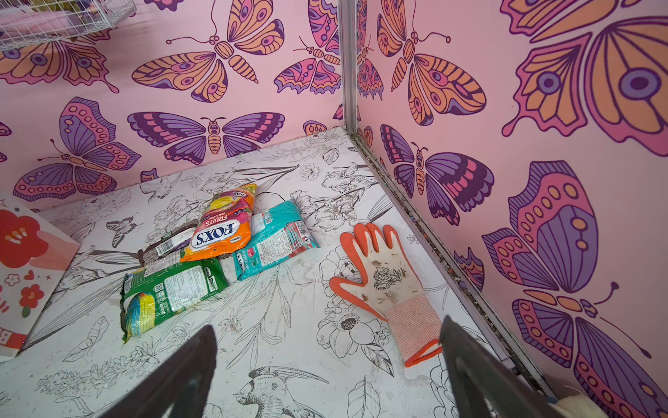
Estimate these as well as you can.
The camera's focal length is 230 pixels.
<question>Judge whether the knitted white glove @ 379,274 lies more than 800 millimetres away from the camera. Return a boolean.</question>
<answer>False</answer>
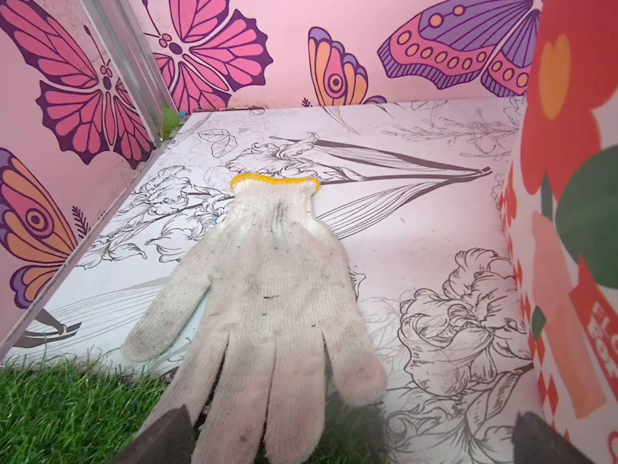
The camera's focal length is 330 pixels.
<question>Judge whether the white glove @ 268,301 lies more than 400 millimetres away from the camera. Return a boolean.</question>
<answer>False</answer>
